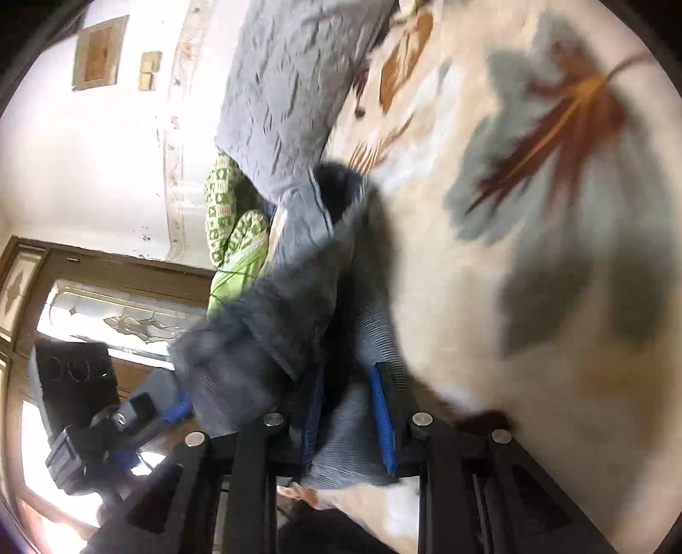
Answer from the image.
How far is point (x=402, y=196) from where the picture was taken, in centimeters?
The z-distance from the camera to point (x=402, y=196) is 15.3 centimeters.
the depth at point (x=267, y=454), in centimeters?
The camera is separated from point (x=267, y=454) by 6.6 centimeters.
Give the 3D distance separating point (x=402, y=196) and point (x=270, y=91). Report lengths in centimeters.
The 3D distance between point (x=402, y=196) and point (x=270, y=91) comes to 43.5 centimeters.
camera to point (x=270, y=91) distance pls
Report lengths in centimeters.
The camera is separated from point (x=270, y=91) by 36.7 centimeters.
